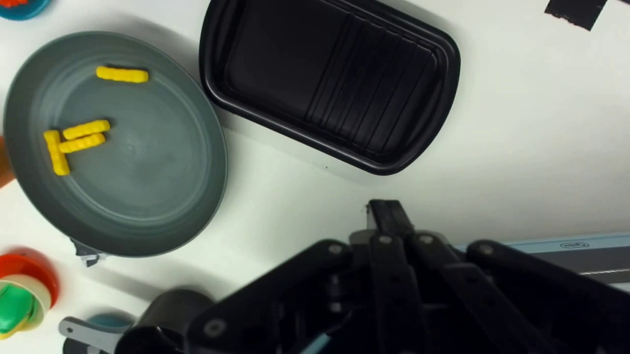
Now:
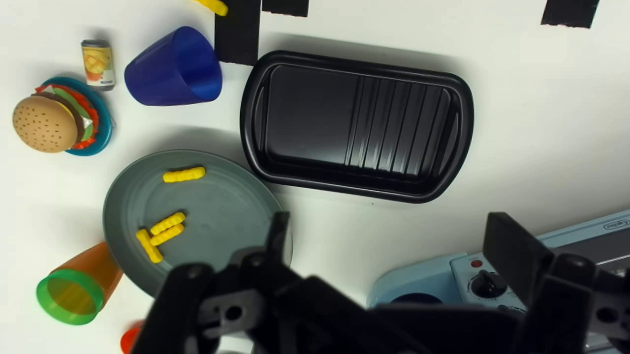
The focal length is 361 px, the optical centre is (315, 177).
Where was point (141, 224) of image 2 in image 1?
[55, 124]
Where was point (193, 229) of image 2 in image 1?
[115, 145]
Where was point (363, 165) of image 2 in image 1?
[328, 118]
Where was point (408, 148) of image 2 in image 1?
[380, 111]
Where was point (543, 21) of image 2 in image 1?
[547, 9]
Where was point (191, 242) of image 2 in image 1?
[109, 160]
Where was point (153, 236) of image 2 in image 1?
[65, 141]
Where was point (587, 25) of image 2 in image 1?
[588, 27]
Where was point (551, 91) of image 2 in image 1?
[539, 87]
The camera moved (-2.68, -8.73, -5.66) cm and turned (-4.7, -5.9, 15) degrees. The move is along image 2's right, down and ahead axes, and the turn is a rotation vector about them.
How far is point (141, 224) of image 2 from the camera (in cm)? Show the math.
Match in image 1: (55, 124)
Lens distortion: small
Corrected for the turn = (55, 124) rotated by (4.7, 5.9, -15) degrees = (98, 159)
Disparity in y = 159 - 224 = -65 px
Pixels from centre = 159 - 177 = -18 px
Depth = (focal length × move down - pixels from centre × move ahead) / disparity = (361 × (-8.73) - (-18) × (-5.66)) / (-65) = (-3151.53 - 101.88) / (-65) = -3253.41 / (-65) = 50.1 cm
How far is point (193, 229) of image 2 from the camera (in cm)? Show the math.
Match in image 1: (115, 145)
Lens distortion: small
Corrected for the turn = (115, 145) rotated by (4.7, 5.9, -15) degrees = (155, 164)
Disparity in y = 164 - 229 = -65 px
Pixels from centre = 164 - 177 = -13 px
Depth = (focal length × move down - pixels from centre × move ahead) / disparity = (361 × (-8.73) - (-13) × (-5.66)) / (-65) = (-3151.53 - 73.58) / (-65) = -3225.11 / (-65) = 49.6 cm
